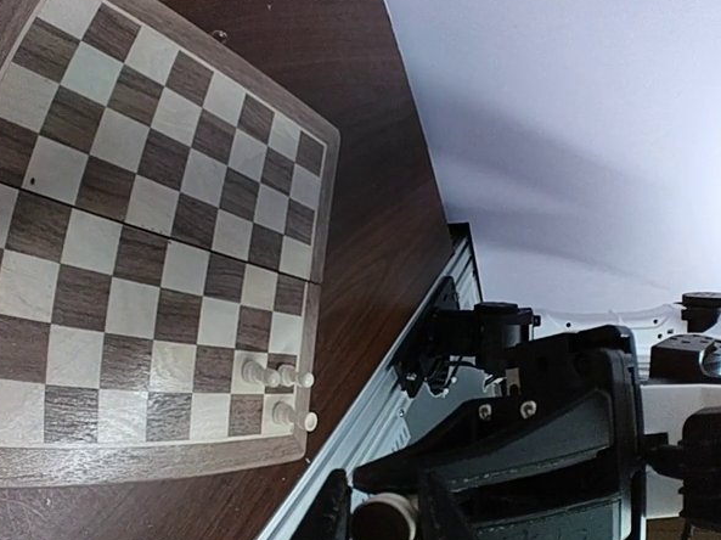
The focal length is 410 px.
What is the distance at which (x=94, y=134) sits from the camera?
0.179 meters

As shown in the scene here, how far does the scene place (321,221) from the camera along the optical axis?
0.335 meters

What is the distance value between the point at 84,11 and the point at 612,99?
0.590 metres

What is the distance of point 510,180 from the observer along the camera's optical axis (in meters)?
0.598

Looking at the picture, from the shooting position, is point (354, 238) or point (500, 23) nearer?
point (354, 238)

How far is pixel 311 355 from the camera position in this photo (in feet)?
1.048

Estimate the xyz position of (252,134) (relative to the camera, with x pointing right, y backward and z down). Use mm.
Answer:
(-78, -275, -96)

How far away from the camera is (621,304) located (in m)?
0.620

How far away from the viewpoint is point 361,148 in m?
0.433

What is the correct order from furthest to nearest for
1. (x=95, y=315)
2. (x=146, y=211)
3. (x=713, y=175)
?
(x=713, y=175) > (x=146, y=211) > (x=95, y=315)

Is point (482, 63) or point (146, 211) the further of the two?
point (482, 63)

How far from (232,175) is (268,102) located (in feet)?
0.230

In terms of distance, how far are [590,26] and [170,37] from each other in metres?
0.509

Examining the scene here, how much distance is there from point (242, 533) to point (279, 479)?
0.058 m

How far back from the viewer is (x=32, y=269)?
153 millimetres

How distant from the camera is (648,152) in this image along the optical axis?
1.535ft

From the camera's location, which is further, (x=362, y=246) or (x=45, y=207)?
(x=362, y=246)

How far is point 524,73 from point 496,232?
0.881ft

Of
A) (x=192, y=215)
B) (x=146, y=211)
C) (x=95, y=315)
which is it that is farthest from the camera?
(x=192, y=215)

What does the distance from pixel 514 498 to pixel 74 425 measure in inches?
7.95

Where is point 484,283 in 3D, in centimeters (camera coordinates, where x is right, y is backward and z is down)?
(22.9, -73.2, 2.6)

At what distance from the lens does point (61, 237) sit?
0.166m

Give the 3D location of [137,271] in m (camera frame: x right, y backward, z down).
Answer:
(-0.123, -0.203, 0.001)
